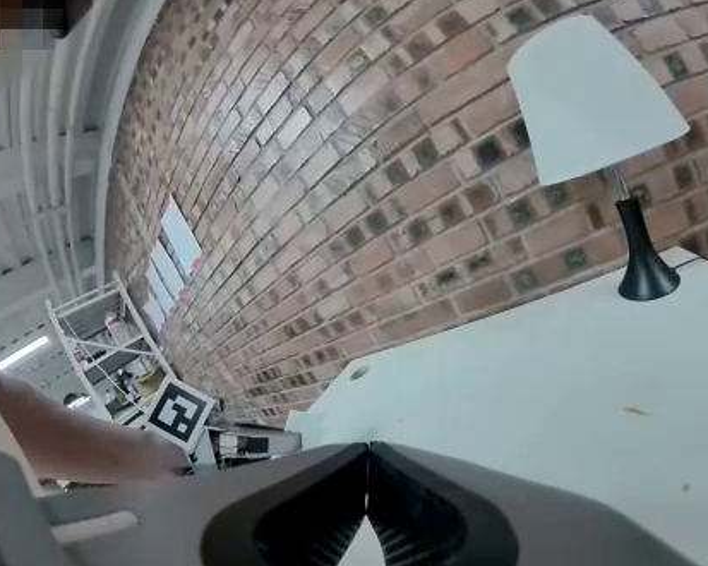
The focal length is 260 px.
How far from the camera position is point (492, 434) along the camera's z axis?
22.6cm

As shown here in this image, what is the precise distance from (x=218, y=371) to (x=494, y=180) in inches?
59.49

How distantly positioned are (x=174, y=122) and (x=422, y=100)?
3.057 feet

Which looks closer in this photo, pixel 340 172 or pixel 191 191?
pixel 340 172

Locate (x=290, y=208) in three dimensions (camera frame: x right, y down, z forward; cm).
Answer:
(-16.7, -19.8, 67.4)

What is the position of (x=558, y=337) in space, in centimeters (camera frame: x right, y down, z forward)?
(29.3, 7.1, 30.4)

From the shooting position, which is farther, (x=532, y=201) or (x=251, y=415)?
(x=251, y=415)

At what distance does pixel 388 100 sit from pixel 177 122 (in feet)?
2.734

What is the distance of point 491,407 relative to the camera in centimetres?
26.6

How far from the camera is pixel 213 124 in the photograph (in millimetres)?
718

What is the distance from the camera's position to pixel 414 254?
21.60 inches

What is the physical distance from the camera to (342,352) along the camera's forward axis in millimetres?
760

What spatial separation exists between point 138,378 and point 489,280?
2.419 metres

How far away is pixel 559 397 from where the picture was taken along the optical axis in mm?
214

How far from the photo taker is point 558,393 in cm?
21.9

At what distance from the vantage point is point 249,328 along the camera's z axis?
3.206ft

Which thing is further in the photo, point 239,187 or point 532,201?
point 239,187
